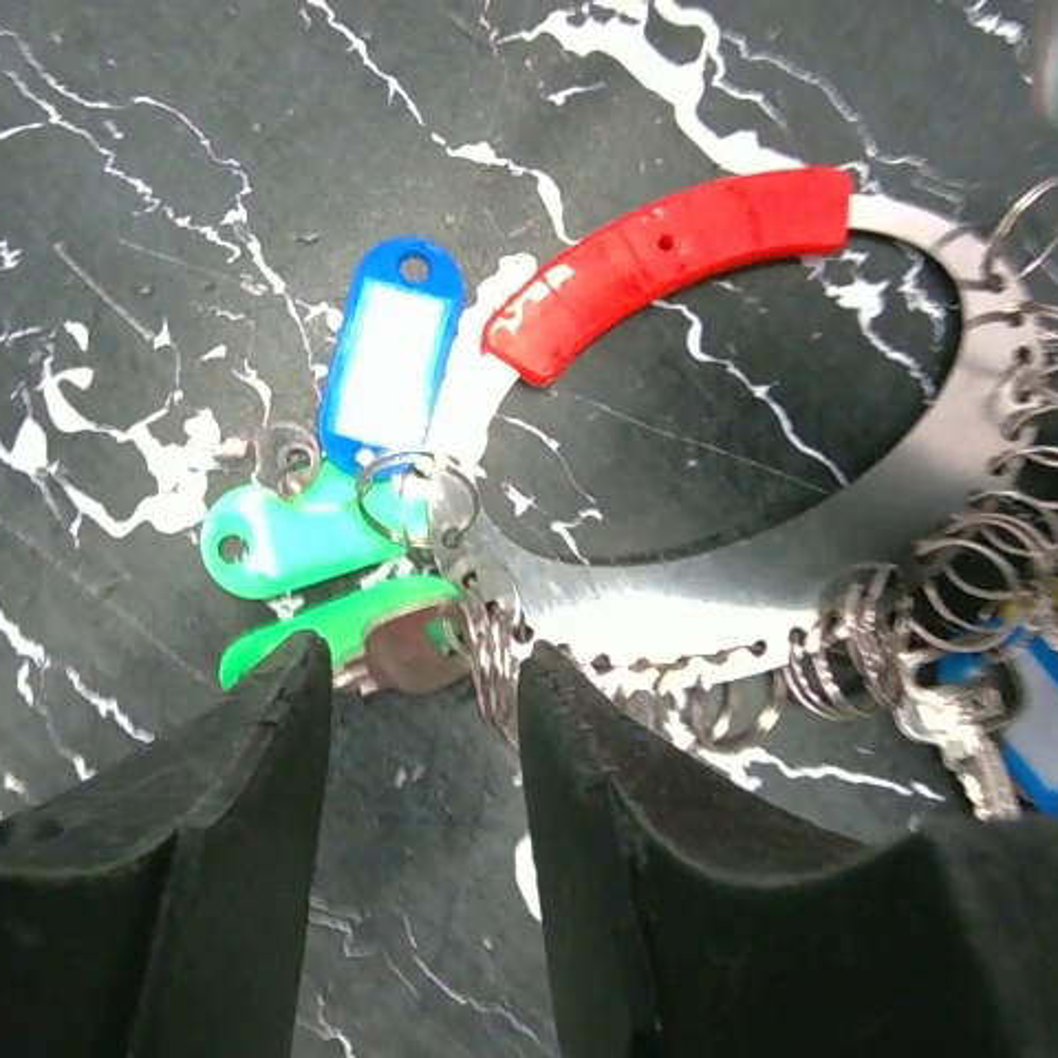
Q: Find the red segment in the image. Is the green-capped key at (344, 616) to the right or left of it?
A: left
Q: Given the red segment, is the blue tag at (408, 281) left or right of it in the image?
A: left
Q: Is the blue tag narrow enough to fit between gripper fingers opened all the way to 40mm?
A: yes
Q: The red segment won't move. To reach it, does the green-capped key go up or down in the image?
A: up
Q: If the robot picked up the green-capped key and carried it over to the blue tag, would it move up or down in the image?
A: up
